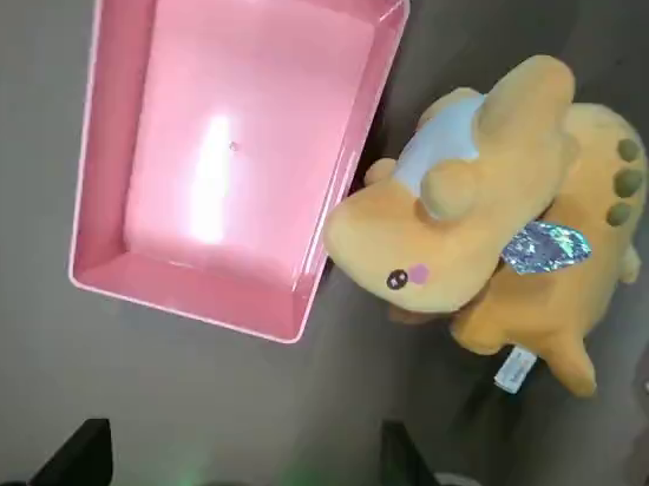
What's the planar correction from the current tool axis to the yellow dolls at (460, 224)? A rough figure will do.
Shift 15 centimetres right and 7 centimetres up.
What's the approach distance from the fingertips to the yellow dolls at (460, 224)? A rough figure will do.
About 20 centimetres.
